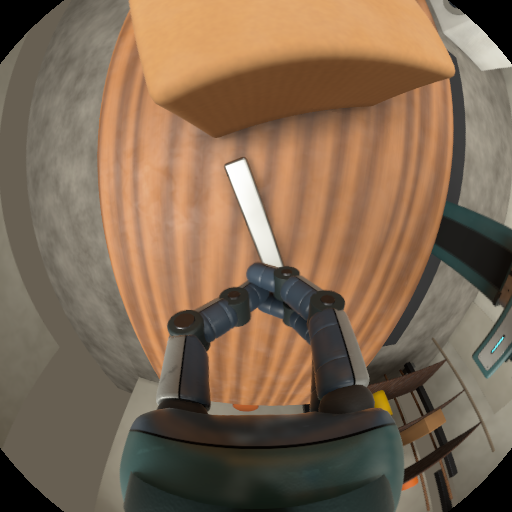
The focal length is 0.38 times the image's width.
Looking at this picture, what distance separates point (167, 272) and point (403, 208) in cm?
45.1

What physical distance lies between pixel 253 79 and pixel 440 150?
0.394m

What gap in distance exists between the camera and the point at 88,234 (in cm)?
112.1

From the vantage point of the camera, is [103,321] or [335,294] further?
[103,321]

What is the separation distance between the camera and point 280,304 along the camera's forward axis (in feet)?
0.344

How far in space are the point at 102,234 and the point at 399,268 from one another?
166.7 centimetres

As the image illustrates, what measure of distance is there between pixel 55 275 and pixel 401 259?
2.762 meters

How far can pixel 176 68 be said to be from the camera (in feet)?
0.216

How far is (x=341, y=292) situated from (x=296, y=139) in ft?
0.929

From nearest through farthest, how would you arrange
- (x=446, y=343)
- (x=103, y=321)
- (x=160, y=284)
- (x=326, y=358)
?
(x=326, y=358) → (x=160, y=284) → (x=103, y=321) → (x=446, y=343)

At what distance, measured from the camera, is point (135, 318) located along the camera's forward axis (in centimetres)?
39.4

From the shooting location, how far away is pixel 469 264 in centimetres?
34.4

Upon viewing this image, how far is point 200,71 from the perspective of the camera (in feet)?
0.227

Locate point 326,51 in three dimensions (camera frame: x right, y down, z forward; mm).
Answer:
(42, -122, 62)

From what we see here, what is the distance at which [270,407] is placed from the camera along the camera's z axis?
1941 mm

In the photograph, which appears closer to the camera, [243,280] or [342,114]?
[342,114]

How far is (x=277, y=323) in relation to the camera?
15.01 inches

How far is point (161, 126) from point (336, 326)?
0.326 m

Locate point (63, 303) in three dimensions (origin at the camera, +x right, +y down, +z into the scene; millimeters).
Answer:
(-2424, 598, 1505)

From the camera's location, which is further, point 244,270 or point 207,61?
point 244,270

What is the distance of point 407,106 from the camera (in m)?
0.187

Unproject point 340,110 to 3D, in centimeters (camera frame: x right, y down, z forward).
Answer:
(12.6, -21.7, 21.0)

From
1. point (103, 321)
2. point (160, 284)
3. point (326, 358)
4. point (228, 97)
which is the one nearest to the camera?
point (326, 358)
